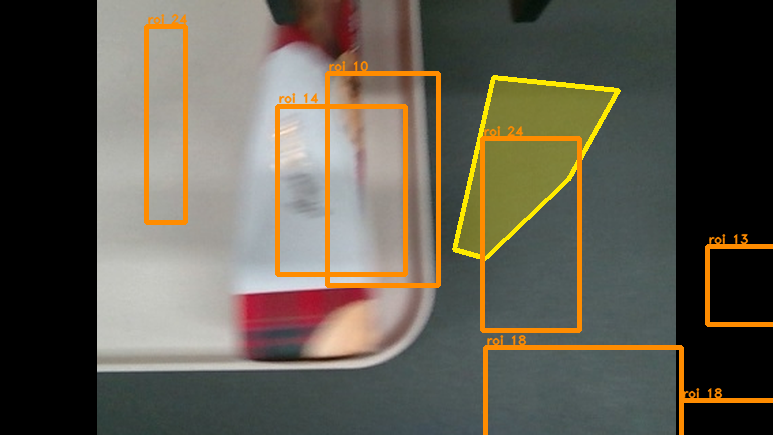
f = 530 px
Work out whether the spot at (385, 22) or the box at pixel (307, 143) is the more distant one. the spot at (385, 22)
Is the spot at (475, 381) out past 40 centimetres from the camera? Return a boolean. false
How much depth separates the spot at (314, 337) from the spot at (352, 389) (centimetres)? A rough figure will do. 3 centimetres
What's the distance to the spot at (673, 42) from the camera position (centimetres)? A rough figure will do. 26 centimetres
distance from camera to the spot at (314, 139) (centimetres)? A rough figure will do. 22 centimetres
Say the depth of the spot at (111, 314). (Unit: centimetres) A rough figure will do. 25 centimetres
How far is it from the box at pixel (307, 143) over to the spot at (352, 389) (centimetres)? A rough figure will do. 11 centimetres
